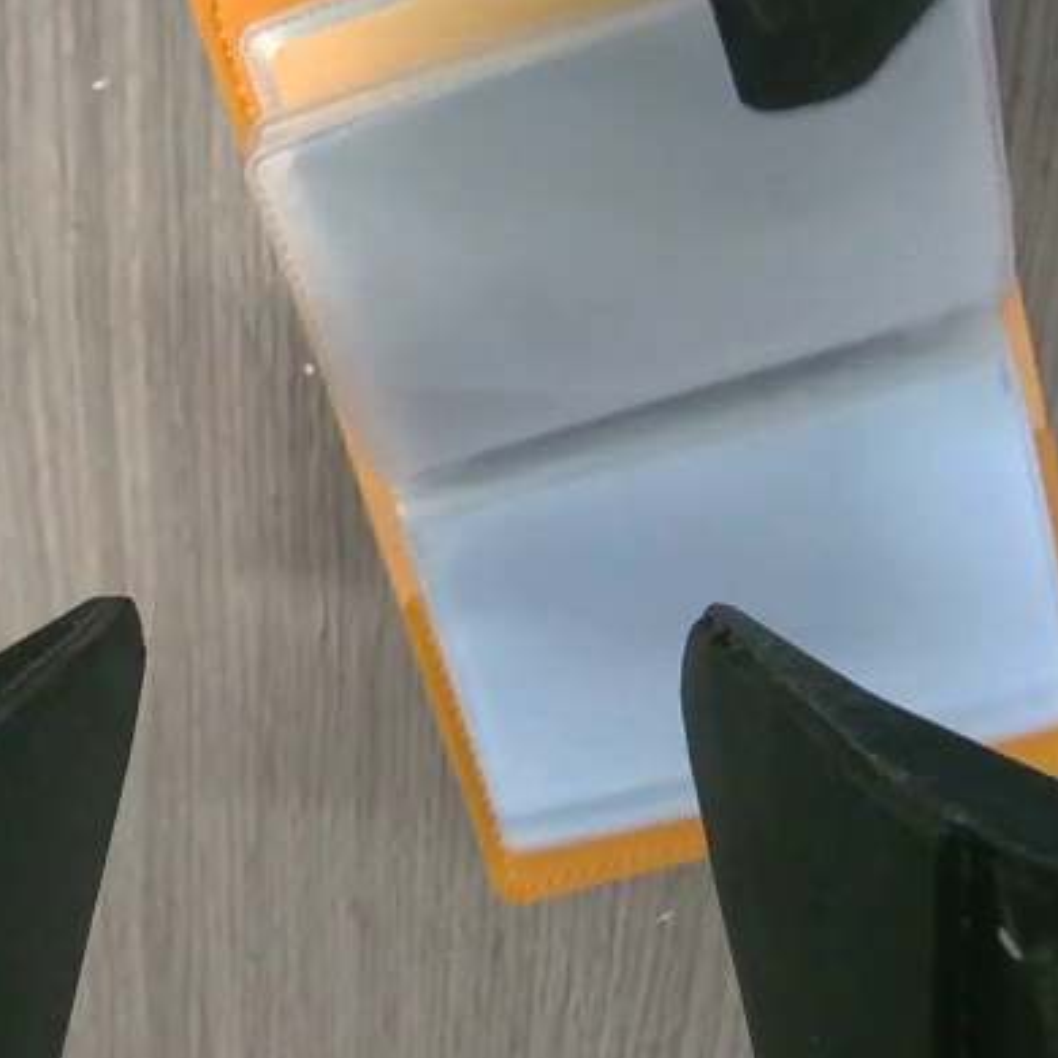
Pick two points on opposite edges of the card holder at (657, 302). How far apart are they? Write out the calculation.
Actual size ~ 9.8 cm
Opposite edges: (340, 412), (1008, 255)
Size in the image = sqrt((1008 - 340)**2 + (412 - 255)**2) = 686 px
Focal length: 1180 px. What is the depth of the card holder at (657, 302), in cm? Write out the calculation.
Distance from the camera = focal length * actual size / size in the image = 1180 * 9.8 / 686 = 16.9 cm
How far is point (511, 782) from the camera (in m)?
0.197
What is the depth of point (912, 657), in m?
0.181
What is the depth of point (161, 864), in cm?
21.4
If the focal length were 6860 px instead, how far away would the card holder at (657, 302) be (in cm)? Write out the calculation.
Distance from the camera = focal length * actual size / size in the image = 6860 * 9.8 / 686 = 98.0 cm
